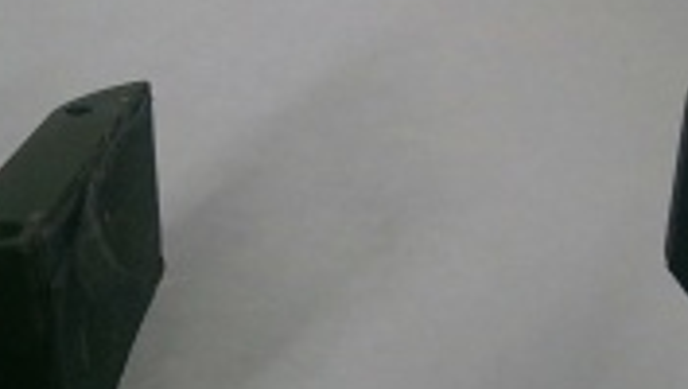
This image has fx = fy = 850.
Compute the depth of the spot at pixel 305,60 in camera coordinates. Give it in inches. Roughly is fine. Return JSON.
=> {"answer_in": 6}
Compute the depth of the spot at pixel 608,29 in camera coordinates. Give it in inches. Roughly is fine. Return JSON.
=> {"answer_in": 7}
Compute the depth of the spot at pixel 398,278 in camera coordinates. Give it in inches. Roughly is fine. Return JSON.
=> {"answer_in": 6}
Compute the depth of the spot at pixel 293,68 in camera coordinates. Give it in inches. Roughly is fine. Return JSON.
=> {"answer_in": 6}
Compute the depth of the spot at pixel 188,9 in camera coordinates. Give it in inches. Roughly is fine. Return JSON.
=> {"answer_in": 6}
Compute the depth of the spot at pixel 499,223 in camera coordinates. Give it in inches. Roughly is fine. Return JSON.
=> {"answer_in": 6}
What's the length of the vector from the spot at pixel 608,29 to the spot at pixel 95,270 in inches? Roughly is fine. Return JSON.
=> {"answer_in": 5}
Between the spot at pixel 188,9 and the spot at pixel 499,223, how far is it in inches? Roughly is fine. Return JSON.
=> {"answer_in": 3}
